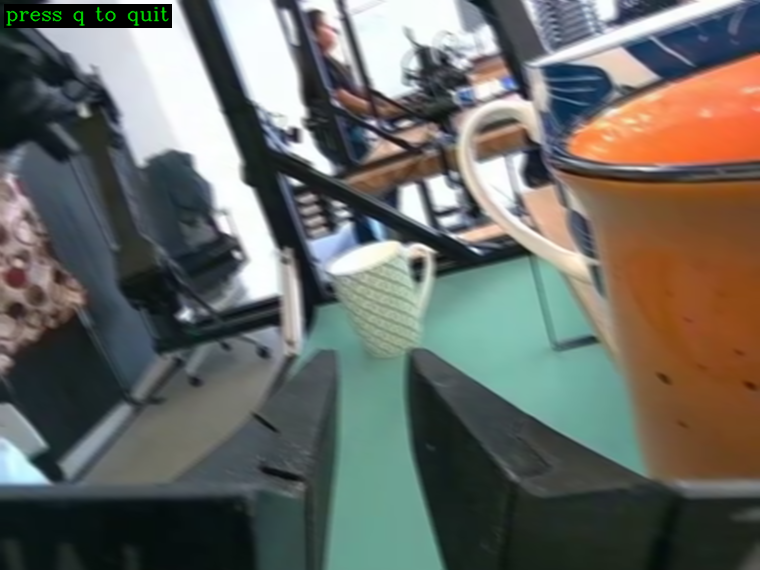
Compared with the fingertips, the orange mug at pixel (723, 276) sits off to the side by 4 cm to the right.
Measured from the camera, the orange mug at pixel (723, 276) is 7 cm away.
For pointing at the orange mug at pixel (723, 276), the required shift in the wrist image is up.
